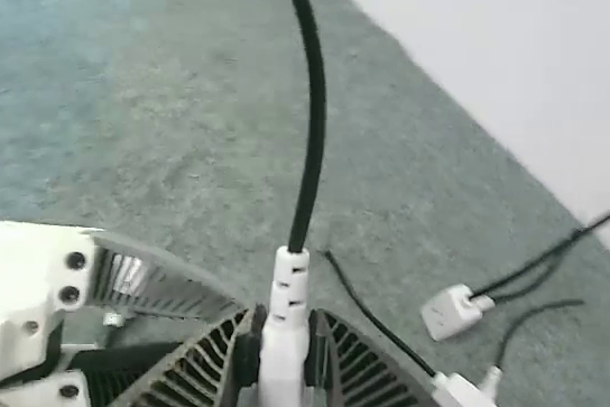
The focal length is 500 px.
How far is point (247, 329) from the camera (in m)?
0.114
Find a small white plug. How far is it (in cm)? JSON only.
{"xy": [450, 312], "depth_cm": 38.7}
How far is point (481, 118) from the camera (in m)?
0.548
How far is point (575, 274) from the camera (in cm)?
48.5
